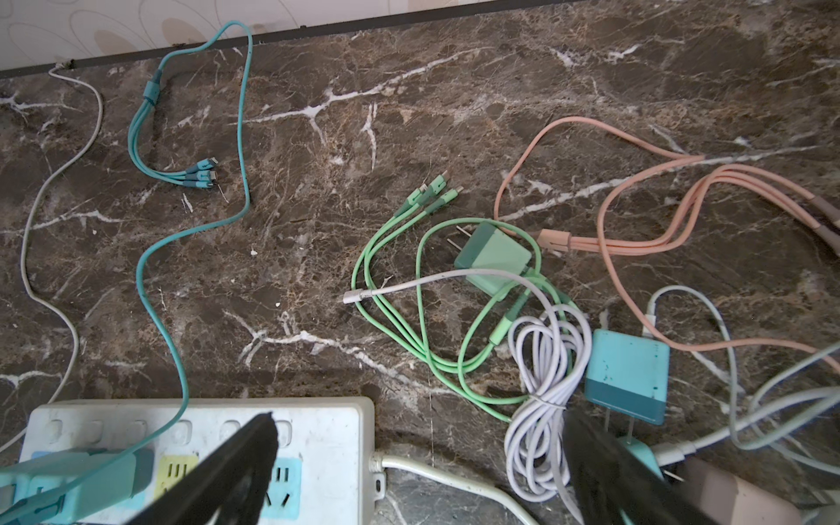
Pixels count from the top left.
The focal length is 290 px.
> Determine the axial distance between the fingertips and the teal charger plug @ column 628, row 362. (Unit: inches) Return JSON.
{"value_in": 2.9}
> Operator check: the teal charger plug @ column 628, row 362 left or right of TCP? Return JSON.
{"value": "right"}
